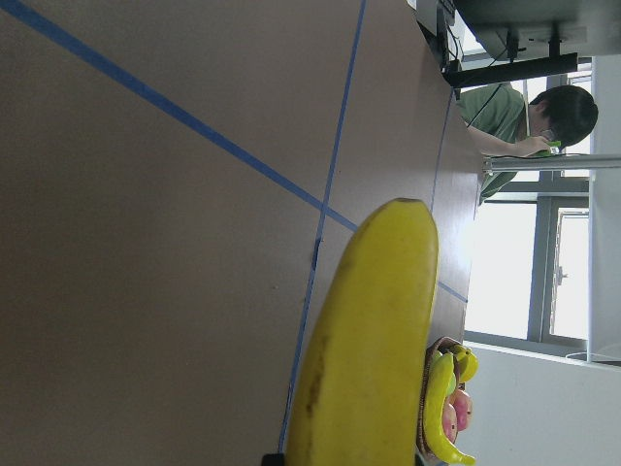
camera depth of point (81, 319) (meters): 0.293
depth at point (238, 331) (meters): 0.424
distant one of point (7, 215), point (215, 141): point (215, 141)
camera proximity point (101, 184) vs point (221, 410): point (101, 184)
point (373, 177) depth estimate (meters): 0.660
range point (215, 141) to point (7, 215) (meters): 0.175
